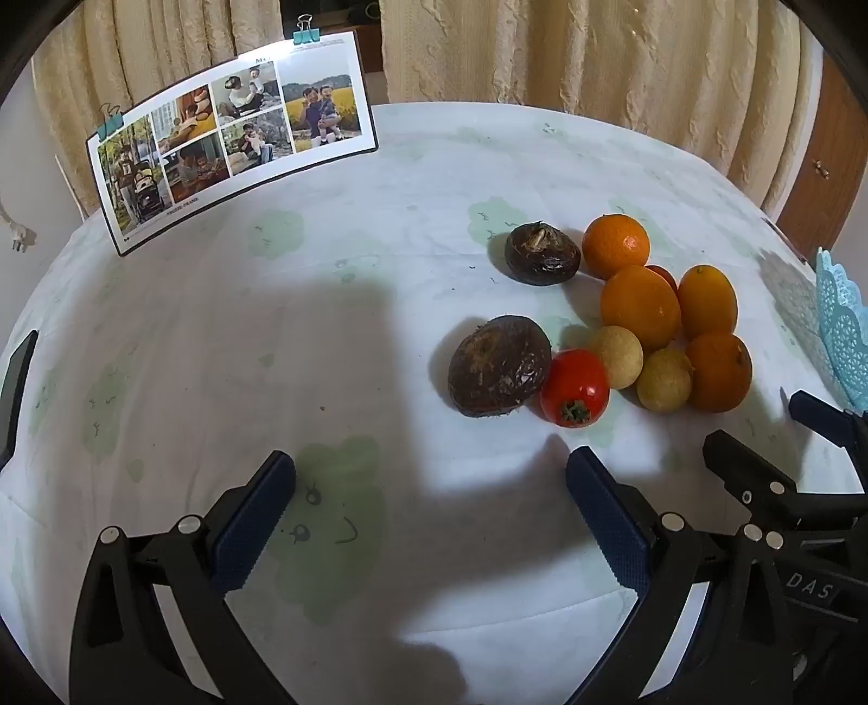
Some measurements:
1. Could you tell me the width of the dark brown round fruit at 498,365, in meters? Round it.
0.04 m wide.
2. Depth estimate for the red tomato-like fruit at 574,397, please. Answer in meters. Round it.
I'd estimate 0.11 m.
